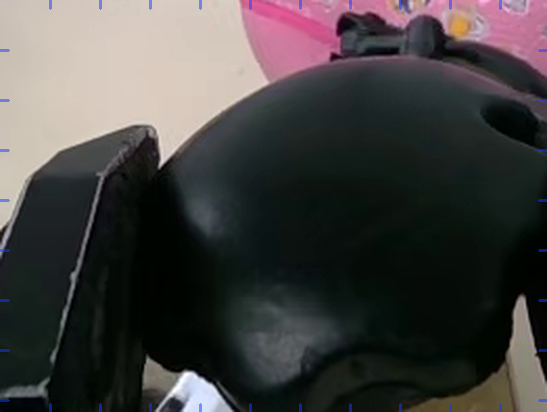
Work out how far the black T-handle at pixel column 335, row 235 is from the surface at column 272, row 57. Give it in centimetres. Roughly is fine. 24 cm
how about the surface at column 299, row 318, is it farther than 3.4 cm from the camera yes
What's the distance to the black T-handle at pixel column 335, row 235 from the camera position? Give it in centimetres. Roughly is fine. 7 cm
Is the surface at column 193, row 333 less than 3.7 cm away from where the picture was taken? no
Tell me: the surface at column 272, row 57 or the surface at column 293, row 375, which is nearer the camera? the surface at column 293, row 375
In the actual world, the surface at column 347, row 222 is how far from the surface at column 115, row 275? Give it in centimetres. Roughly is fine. 2 cm
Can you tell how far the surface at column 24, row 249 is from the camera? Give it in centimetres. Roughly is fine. 7 cm
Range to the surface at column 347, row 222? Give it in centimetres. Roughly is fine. 7 cm
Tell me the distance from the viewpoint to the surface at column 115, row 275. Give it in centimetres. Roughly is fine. 8 cm
